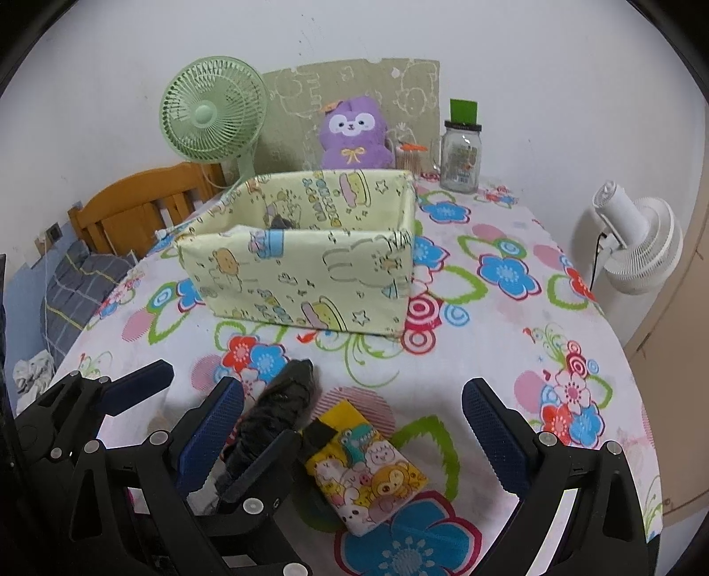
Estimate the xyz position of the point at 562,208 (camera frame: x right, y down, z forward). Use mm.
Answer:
(579, -263, 552)

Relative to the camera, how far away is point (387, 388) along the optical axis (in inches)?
7.71

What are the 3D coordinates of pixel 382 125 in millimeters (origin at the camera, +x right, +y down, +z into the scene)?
(61, -359, 463)

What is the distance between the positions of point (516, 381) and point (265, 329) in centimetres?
22.5

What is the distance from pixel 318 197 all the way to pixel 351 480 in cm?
28.6

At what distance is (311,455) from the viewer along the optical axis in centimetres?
13.9

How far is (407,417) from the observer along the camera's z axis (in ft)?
0.581

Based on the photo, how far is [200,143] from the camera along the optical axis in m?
0.374

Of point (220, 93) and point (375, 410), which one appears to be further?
point (220, 93)

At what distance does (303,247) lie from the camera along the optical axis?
0.177m

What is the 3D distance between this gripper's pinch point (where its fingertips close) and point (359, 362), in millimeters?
85

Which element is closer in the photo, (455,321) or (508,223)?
(455,321)

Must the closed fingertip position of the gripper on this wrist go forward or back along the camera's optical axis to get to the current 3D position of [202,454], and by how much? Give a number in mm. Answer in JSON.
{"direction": "back", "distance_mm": 60}

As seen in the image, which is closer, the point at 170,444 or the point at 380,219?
the point at 170,444

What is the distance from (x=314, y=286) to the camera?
20.0 cm

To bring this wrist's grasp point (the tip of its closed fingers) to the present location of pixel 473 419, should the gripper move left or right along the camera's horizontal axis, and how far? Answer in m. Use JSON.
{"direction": "right", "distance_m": 0.049}

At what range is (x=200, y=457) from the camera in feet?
0.223

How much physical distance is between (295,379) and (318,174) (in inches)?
9.12

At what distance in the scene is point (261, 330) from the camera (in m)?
0.248

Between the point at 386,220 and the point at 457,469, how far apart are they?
262 millimetres

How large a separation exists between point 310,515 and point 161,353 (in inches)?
8.55

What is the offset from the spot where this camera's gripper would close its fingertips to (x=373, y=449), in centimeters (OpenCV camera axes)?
(1.1, 4.6, 1.0)

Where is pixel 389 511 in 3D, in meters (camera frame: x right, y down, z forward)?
(0.019, 0.108, 0.111)

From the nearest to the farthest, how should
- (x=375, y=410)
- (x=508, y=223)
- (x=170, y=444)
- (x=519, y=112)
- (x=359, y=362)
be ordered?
(x=170, y=444)
(x=375, y=410)
(x=359, y=362)
(x=508, y=223)
(x=519, y=112)

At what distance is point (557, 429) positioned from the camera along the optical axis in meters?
0.146

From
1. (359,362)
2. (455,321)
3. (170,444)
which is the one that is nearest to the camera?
(170,444)
